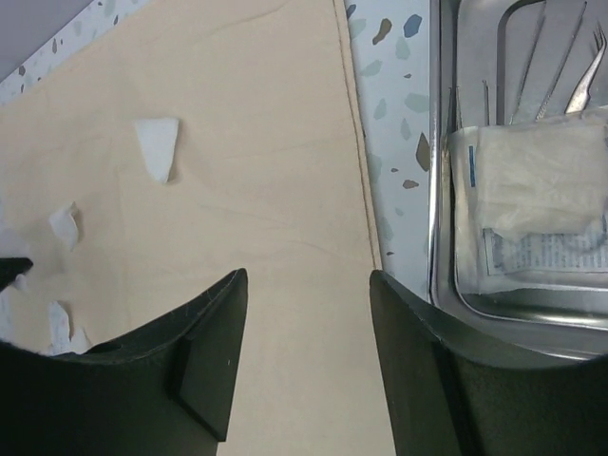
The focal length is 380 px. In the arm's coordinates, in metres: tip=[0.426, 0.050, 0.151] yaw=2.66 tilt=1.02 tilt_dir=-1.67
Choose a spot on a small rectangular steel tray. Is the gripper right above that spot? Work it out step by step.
Small rectangular steel tray: at (482, 40)
Spot straight below the gripper: (408, 265)
Gap right in the image ~ 0.052 m
Gap up in the image ~ 0.146 m
Image right, in the arm's axes = (cos(yaw), sin(yaw)) = (cos(2.66), sin(2.66)) = (-0.886, 0.463)
Image up, in the arm's axes = (-sin(yaw), cos(yaw)) = (-0.463, -0.886)
Move = gap right * image right + gap up * image up = 0.052 * (-0.886, 0.463) + 0.146 * (-0.463, -0.886) = (-0.114, -0.105) m
New position = tip + move = (0.426, 0.050) + (-0.114, -0.105) = (0.312, -0.055) m
Distance to move = sqrt((-0.114)**2 + (-0.105)**2) = 0.155 m
Lined up (within 0.02 m)? 0.155 >= 0.02, so no
